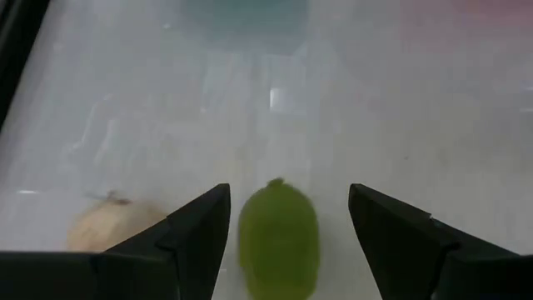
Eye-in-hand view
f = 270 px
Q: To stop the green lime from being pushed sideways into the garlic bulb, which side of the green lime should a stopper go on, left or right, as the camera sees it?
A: Left
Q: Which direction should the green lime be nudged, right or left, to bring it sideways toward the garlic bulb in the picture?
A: Left
